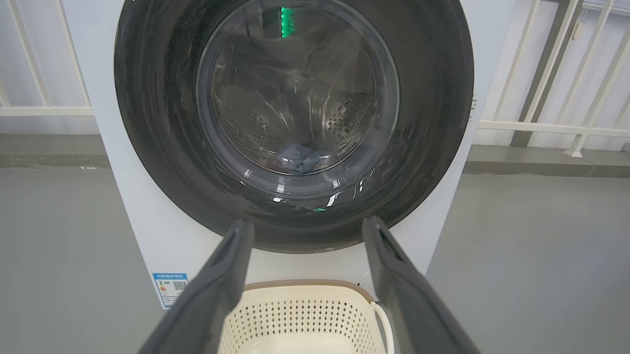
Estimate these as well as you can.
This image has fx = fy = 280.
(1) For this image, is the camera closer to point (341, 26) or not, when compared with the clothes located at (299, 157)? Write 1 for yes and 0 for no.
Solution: 1
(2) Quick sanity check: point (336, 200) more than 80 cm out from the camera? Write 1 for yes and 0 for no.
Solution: 0
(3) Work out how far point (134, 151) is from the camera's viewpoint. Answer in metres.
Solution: around 0.39 m
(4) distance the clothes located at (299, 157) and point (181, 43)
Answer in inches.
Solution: around 9 in
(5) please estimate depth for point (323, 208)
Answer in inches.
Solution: around 17 in
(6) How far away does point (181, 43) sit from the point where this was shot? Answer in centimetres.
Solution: around 32 cm
